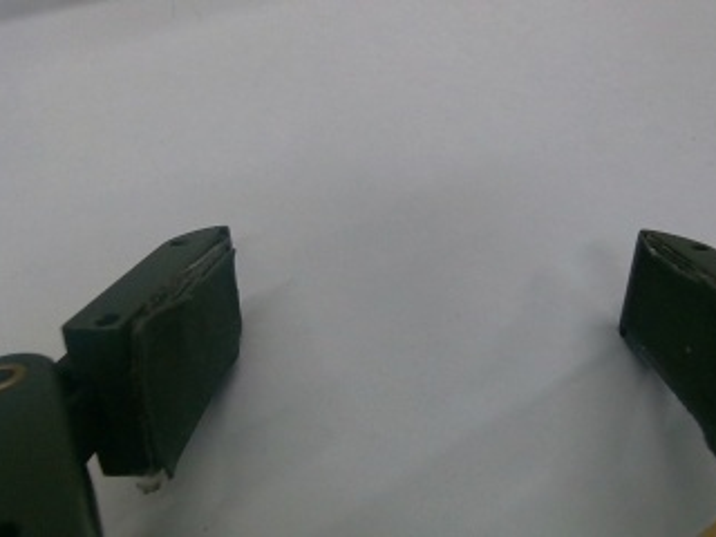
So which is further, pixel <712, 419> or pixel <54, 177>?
pixel <54, 177>

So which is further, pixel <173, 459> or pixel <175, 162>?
pixel <175, 162>

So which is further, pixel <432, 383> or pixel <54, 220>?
pixel <54, 220>

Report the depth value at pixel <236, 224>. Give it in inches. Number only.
4.8

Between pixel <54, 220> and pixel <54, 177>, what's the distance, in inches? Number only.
0.6

